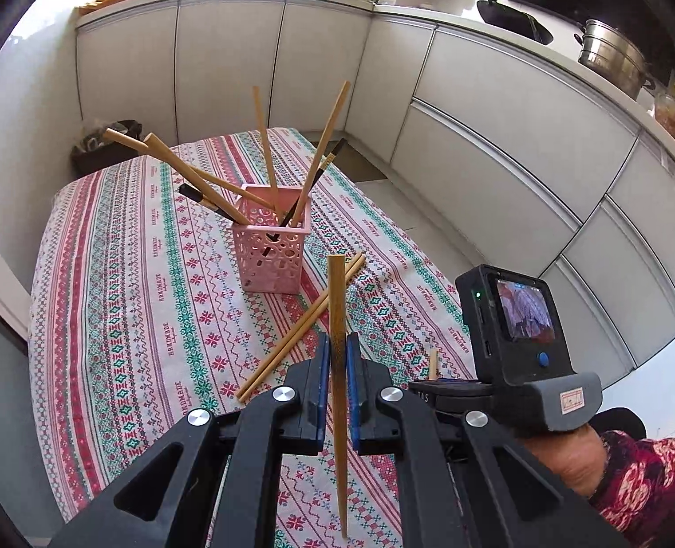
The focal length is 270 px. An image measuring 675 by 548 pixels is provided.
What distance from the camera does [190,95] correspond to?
766 millimetres

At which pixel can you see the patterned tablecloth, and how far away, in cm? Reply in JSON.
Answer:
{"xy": [132, 273], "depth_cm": 28.0}

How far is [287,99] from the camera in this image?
996mm

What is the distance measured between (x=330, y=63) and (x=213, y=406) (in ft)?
4.136

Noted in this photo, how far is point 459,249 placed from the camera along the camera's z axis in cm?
91.7

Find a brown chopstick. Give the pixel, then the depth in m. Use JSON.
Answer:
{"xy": [335, 304], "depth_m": 0.113}

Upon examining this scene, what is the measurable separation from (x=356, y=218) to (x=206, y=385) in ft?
1.050

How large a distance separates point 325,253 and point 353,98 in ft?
3.649

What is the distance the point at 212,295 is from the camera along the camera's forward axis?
292mm

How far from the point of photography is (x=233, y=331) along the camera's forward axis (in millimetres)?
270

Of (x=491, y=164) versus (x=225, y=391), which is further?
(x=491, y=164)

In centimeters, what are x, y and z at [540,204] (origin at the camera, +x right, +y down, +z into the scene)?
(55.4, -19.1, 58.1)

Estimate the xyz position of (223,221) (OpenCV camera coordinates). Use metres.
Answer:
(-0.165, -0.076, 0.368)

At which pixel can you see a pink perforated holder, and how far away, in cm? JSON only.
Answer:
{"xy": [271, 250], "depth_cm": 25.6}

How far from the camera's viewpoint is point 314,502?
0.574 ft

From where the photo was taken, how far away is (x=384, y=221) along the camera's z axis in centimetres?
43.8

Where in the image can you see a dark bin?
(104, 148)

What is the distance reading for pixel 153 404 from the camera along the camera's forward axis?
197mm

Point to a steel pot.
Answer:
[614, 56]

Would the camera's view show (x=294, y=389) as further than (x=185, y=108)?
No

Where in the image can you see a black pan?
(512, 17)

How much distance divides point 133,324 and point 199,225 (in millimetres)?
173
